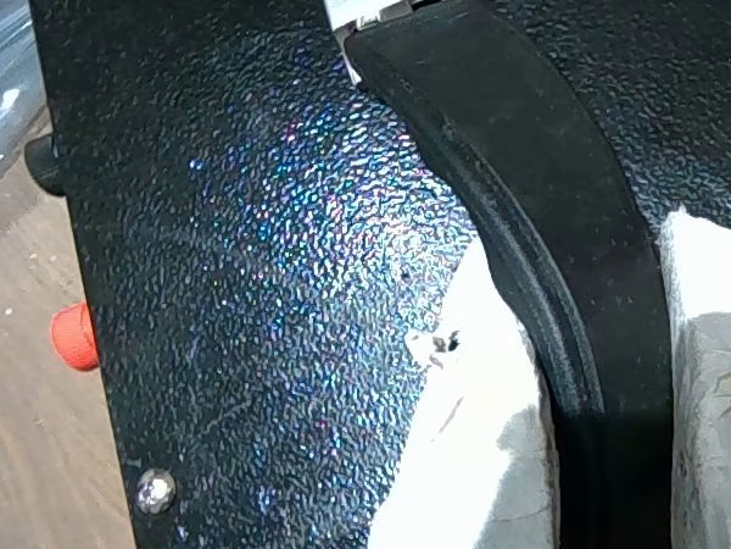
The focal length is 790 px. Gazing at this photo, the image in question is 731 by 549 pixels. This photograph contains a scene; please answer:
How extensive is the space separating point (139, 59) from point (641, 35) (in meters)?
0.110

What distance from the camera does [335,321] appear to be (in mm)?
160

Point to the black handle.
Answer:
(537, 210)

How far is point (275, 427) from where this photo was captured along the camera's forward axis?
6.28 inches

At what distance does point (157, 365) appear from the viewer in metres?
0.171

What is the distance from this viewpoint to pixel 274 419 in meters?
0.160

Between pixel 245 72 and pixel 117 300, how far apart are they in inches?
2.17

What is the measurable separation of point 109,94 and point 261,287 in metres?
0.059

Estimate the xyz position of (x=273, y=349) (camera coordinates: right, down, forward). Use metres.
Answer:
(-0.017, 0.015, 0.163)

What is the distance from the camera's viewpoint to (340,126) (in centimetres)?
17.0

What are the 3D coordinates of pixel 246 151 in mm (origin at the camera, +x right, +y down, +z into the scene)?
(-24, -26, 175)

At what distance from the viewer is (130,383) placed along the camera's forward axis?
17.2 cm

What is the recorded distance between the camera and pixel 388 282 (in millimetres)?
159

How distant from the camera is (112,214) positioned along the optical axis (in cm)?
18.2

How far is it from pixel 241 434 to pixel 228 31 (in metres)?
0.087
